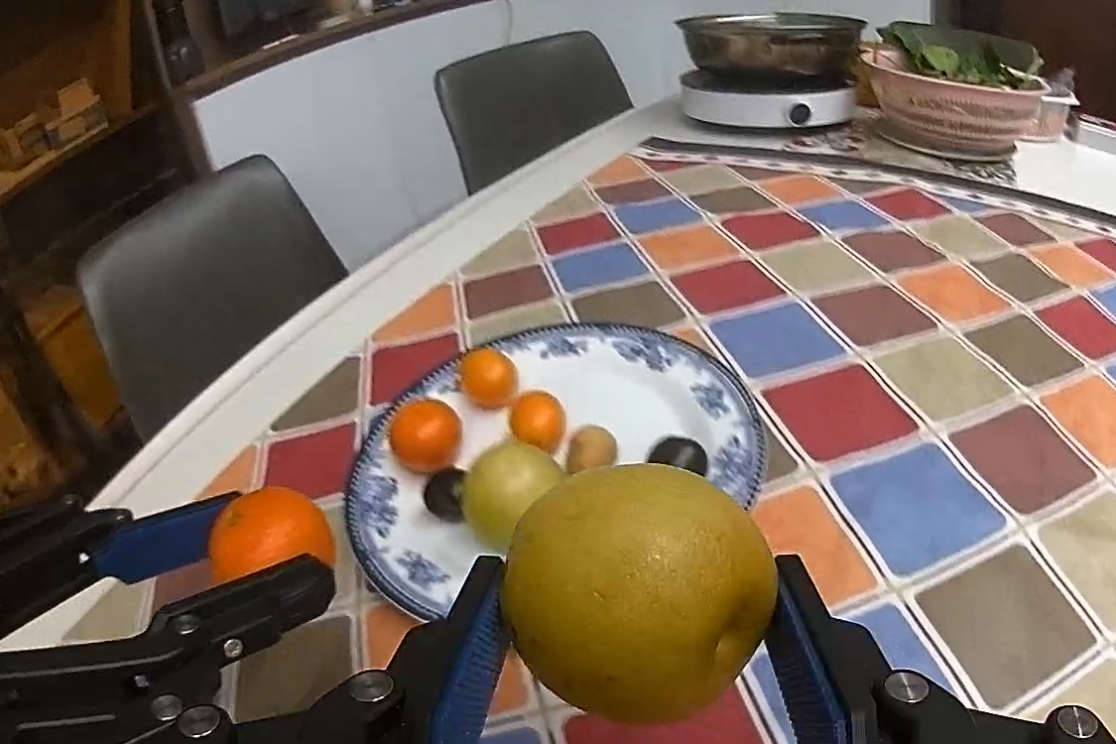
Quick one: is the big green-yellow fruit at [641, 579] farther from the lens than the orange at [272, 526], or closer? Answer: Closer
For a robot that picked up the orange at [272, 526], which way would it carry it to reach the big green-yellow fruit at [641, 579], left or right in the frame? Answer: Right
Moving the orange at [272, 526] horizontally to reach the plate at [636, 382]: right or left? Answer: Right
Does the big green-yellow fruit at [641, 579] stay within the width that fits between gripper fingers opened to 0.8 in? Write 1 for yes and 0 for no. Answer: 0
